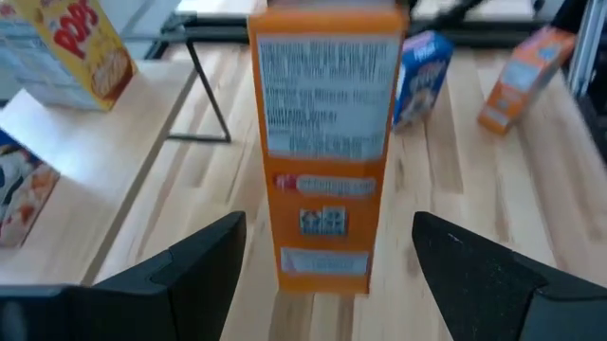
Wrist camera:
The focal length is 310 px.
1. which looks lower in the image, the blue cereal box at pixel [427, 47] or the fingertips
In the image, the fingertips appear lower than the blue cereal box at pixel [427, 47].
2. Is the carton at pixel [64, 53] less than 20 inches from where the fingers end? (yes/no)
yes
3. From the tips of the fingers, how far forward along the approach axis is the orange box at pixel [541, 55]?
Approximately 11.1 inches.
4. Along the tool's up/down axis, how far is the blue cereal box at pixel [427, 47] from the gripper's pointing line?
Shift 2.8 inches up to line up.
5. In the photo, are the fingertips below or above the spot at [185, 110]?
The fingertips appear below the spot at [185, 110] in the photo.
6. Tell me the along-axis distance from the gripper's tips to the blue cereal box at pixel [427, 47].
12.3 inches ahead.
